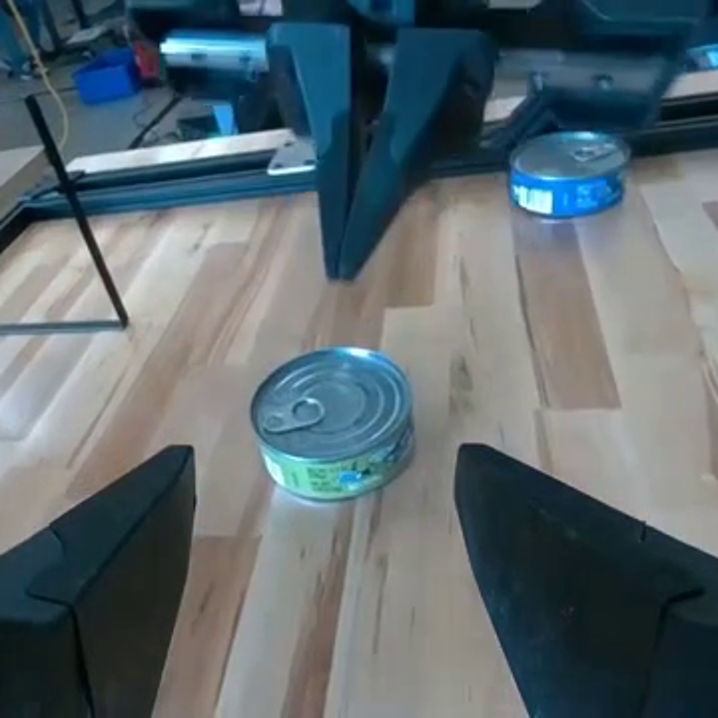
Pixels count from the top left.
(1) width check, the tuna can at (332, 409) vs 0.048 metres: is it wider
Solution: Yes.
